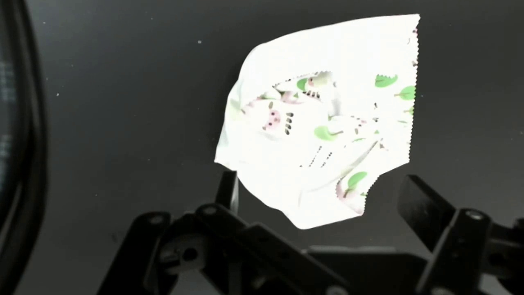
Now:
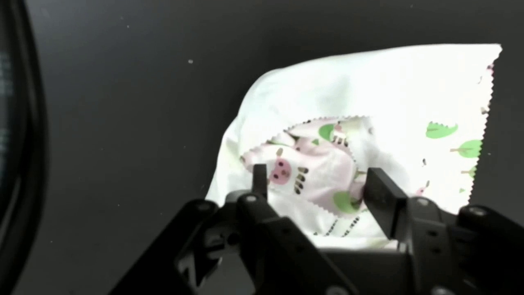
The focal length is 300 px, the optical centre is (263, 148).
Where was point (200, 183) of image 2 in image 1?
[211, 136]
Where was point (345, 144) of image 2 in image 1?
[317, 96]
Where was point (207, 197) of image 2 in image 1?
[217, 148]
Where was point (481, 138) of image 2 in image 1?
[414, 84]
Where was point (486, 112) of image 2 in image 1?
[416, 64]
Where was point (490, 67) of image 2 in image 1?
[415, 31]
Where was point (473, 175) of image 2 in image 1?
[412, 113]
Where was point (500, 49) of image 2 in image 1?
[419, 17]
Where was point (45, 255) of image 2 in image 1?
[92, 205]
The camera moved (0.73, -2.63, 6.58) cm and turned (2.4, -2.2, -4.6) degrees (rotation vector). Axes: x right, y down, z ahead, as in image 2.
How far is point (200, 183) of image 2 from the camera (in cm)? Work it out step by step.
In image 1: (211, 136)
Lens distortion: small
Corrected for the turn = (211, 136) rotated by (-2.4, 2.2, 4.6) degrees = (223, 145)
Shift in y = 145 - 183 = -38 px
Pixels from centre = 145 - 148 = -3 px
Depth = (focal length * move down - pixels from centre * move ahead) / shift = (300 * (-2.63) - (-3) * 6.58) / (-38) = (-789 - (-19.74)) / (-38) = -769.26 / (-38) = 20.2 cm
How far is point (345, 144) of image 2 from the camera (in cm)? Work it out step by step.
In image 1: (317, 96)
Lens distortion: small
Corrected for the turn = (317, 96) rotated by (-2.4, 2.2, 4.6) degrees = (332, 113)
Shift in y = 113 - 144 = -31 px
Pixels from centre = 113 - 148 = -35 px
Depth = (focal length * move down - pixels from centre * move ahead) / shift = (300 * (-2.63) - (-35) * 6.58) / (-31) = (-789 - (-230.3)) / (-31) = -558.7 / (-31) = 18.0 cm
